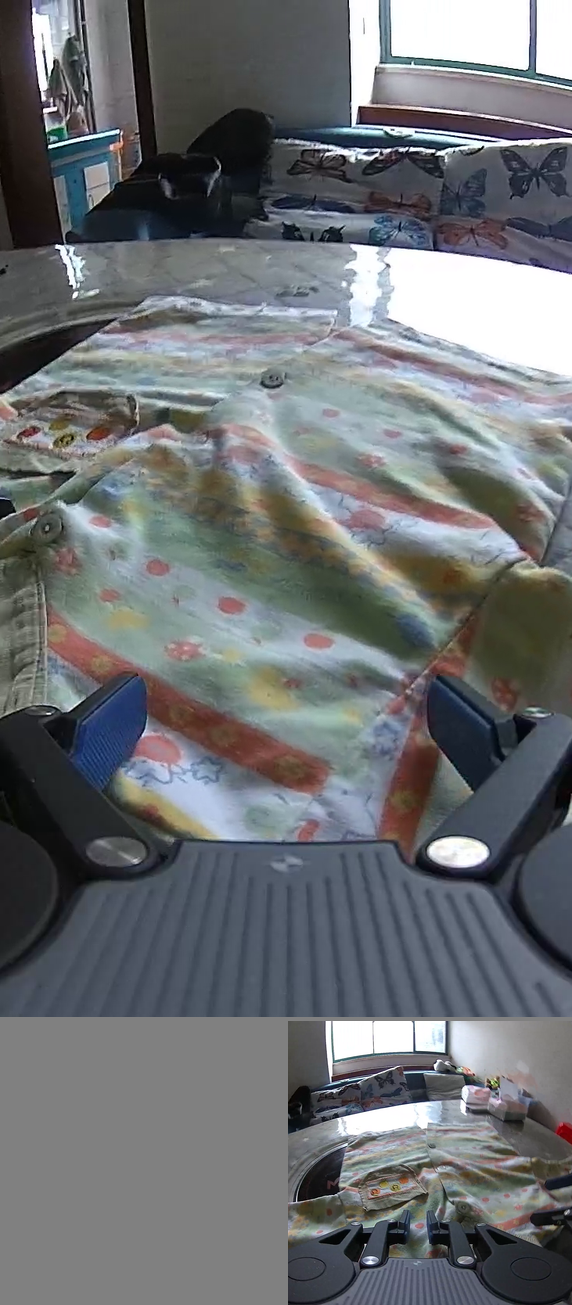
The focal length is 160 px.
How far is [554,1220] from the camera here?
0.403 feet

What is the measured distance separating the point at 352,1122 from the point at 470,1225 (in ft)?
1.40

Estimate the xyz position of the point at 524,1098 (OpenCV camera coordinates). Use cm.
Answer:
(102.0, -69.5, 142.4)

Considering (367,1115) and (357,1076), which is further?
(357,1076)

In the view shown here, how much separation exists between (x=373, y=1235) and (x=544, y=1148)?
16.66 inches

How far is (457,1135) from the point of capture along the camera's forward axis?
1.119 feet

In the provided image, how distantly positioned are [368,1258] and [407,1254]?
0.274 feet

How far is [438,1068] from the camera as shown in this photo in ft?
6.67

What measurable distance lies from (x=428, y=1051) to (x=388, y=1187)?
310.8 centimetres

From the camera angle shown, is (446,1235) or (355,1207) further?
(355,1207)

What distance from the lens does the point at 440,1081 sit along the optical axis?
1926 mm

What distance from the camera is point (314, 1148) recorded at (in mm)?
304

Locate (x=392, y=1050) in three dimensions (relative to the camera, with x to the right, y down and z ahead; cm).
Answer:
(-59.0, -194.2, 224.4)

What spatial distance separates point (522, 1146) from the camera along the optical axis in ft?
1.10

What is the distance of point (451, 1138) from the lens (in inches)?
12.91

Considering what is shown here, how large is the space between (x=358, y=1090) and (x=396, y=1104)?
0.47 meters

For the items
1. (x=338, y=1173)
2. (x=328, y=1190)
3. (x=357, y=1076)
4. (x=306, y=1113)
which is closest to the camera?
(x=328, y=1190)

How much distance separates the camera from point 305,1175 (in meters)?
0.23

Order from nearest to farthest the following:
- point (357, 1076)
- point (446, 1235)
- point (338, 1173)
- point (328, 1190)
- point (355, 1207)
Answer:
1. point (446, 1235)
2. point (355, 1207)
3. point (328, 1190)
4. point (338, 1173)
5. point (357, 1076)

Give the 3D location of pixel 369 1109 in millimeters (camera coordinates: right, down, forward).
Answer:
(-628, -567, 1561)

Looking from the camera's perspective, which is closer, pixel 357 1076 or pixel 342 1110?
pixel 342 1110

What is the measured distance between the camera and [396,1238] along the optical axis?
0.09 metres

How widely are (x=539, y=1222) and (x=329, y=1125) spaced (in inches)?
21.30
